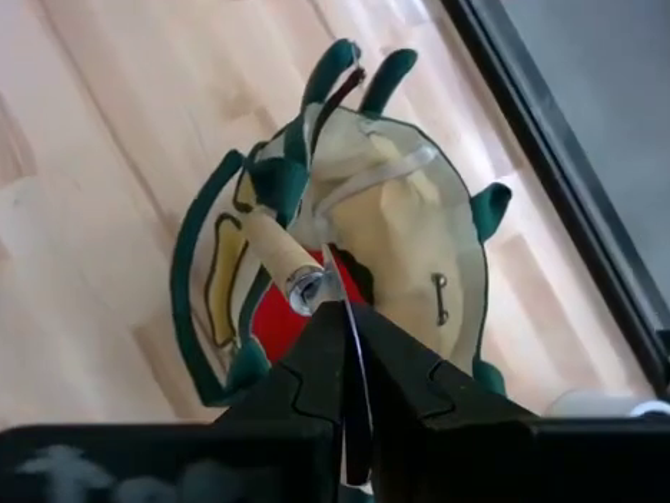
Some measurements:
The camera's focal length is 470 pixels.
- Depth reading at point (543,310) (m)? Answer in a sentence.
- The distance between the lens and point (543,310) is 0.453m.
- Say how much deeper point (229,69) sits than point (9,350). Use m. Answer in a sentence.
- Taking point (9,350) as the reference, point (229,69) is farther away by 0.090m.
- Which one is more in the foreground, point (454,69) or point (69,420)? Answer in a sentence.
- When point (454,69) and point (69,420) are compared by distance to the camera, the closer is point (69,420).
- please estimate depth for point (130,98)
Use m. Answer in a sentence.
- Point (130,98) is at a depth of 0.348m.
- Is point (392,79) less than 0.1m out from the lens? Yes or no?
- no
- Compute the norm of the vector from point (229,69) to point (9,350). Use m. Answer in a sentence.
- Point (9,350) lies at a distance from point (229,69) of about 0.265m.
